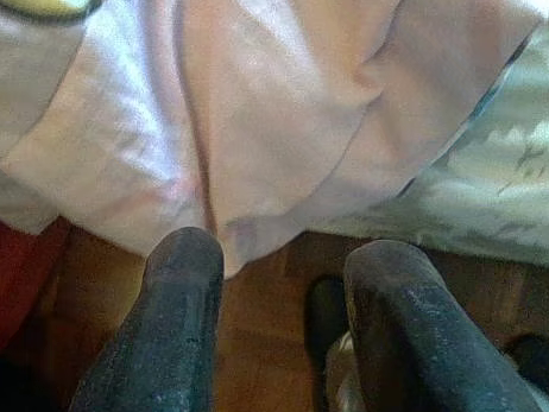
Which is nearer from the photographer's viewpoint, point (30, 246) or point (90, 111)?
point (90, 111)

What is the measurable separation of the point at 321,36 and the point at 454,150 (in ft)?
0.300

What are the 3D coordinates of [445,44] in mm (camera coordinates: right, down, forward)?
(64, -60, 188)

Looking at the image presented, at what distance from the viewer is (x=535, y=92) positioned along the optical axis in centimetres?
23.3

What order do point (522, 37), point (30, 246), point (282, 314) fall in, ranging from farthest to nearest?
point (282, 314) > point (30, 246) > point (522, 37)

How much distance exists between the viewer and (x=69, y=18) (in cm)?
15.8

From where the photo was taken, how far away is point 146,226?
23.2cm

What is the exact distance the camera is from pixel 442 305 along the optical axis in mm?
71

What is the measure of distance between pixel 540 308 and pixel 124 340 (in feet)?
2.252

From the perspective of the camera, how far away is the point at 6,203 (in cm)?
32.6

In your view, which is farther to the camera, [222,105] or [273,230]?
[273,230]

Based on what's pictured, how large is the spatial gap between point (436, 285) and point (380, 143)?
161 millimetres

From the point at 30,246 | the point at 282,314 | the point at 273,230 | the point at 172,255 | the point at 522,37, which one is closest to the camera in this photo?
the point at 172,255

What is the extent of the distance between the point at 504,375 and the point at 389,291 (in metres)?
0.022

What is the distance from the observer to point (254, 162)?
0.229 m

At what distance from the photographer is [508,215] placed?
26.8cm

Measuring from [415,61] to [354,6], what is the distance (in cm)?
3.3

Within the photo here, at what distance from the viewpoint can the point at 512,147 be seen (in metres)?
0.244

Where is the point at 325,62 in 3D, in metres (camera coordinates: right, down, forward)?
(0.021, -0.060, 0.208)

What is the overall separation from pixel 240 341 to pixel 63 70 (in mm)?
519

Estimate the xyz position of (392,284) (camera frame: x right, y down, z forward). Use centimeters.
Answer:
(1.9, 1.3, 8.0)

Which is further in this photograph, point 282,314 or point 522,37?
point 282,314

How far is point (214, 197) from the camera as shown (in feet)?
0.805
